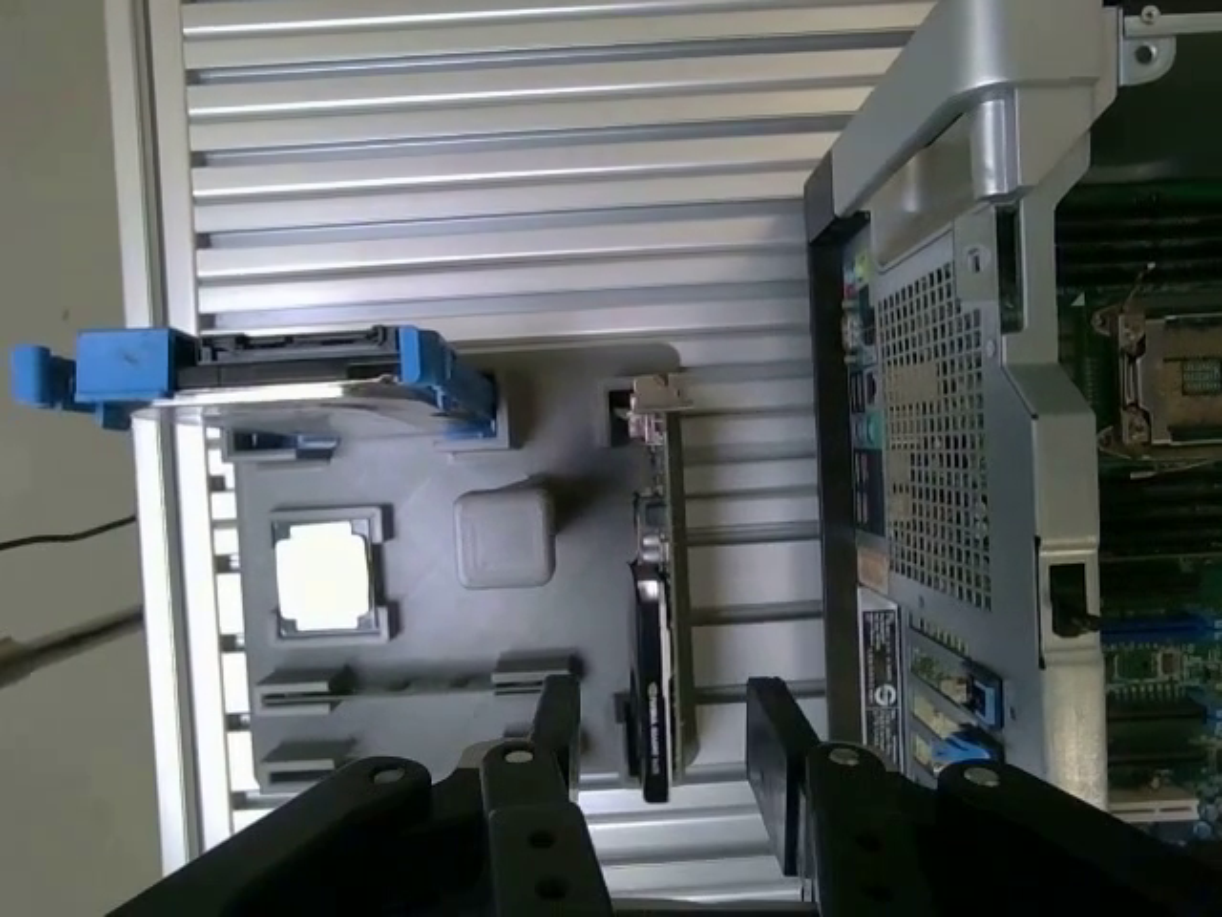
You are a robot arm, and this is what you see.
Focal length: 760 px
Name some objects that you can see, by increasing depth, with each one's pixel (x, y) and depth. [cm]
- green motherboard: [1140, 266], 34.4 cm
- gray plastic tray: [426, 694], 35.1 cm

